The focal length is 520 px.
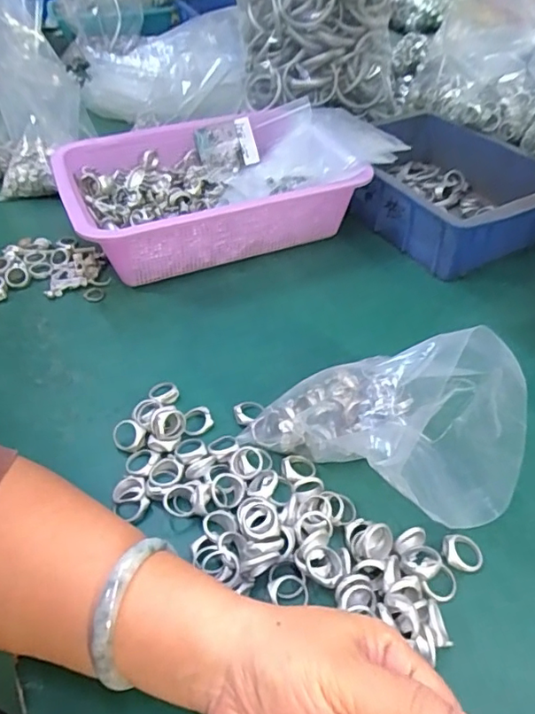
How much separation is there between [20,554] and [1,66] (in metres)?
0.596

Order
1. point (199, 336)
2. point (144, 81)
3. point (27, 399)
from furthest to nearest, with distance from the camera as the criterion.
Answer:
point (144, 81) → point (199, 336) → point (27, 399)

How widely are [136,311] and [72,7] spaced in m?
0.843

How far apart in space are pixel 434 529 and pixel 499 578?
0.146 feet

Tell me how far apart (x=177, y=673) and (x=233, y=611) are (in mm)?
35

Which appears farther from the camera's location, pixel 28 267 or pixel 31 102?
pixel 31 102

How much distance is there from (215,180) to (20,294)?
24.8 cm

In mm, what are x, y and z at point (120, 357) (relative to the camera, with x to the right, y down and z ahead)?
(-127, 0, 449)

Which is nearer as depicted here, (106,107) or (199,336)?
(199,336)

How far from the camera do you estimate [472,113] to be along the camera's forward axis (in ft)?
2.009

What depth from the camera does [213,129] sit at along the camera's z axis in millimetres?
622

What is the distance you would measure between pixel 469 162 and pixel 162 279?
453 mm

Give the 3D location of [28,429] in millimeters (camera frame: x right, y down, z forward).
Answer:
(-183, 55, 402)

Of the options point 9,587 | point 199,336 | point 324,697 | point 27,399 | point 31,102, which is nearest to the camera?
point 324,697

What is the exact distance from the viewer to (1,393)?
425mm

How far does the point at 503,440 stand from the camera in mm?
289

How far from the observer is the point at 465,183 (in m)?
0.640

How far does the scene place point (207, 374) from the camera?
436 mm

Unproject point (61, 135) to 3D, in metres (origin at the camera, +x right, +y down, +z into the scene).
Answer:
(-0.257, -0.277, 0.653)

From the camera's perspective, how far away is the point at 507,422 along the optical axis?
285 millimetres

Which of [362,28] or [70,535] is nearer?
[70,535]

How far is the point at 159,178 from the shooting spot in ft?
1.934

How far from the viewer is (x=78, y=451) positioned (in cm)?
38.6
